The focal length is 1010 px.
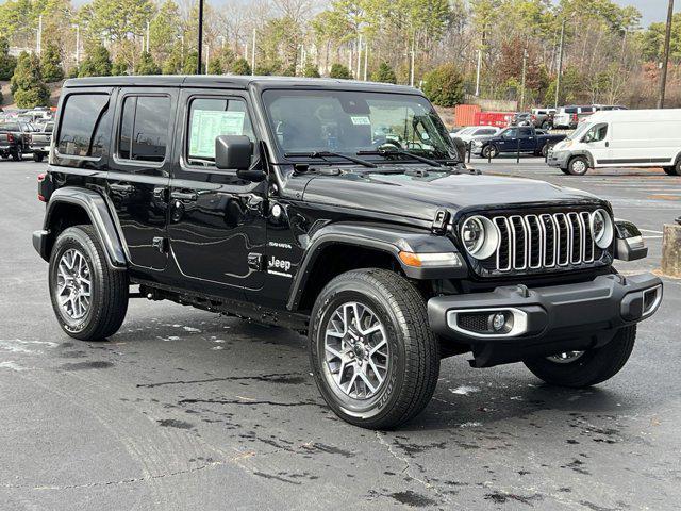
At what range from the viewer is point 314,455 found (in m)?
5.13

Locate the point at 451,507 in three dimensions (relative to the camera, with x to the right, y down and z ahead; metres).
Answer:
(0.49, 1.11, 4.45)

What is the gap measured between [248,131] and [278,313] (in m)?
1.18

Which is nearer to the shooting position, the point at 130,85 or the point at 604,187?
the point at 130,85

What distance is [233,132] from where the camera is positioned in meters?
6.61

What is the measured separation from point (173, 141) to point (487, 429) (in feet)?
9.77

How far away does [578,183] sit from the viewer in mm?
29109

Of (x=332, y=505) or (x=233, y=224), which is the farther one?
(x=233, y=224)

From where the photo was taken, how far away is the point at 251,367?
7.01m

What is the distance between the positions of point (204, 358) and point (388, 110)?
7.23 ft

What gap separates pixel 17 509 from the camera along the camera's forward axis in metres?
4.35

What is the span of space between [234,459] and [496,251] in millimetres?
1751

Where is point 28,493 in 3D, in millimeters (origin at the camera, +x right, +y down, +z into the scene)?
(-1404, 1069, 4539)

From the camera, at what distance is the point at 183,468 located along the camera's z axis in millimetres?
4898

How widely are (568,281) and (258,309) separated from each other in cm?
195

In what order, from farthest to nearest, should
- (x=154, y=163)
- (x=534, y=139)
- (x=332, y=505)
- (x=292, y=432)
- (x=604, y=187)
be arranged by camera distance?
(x=534, y=139) > (x=604, y=187) > (x=154, y=163) > (x=292, y=432) > (x=332, y=505)

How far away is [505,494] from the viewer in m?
4.62

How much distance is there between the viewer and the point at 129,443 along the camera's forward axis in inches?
208

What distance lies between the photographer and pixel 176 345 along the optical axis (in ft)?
25.2

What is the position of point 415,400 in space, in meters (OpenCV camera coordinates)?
(0.39, 0.76, 5.30)

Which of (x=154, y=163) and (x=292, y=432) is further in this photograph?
(x=154, y=163)

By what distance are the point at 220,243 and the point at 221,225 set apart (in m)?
0.12

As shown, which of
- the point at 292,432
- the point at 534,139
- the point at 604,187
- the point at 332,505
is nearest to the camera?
the point at 332,505
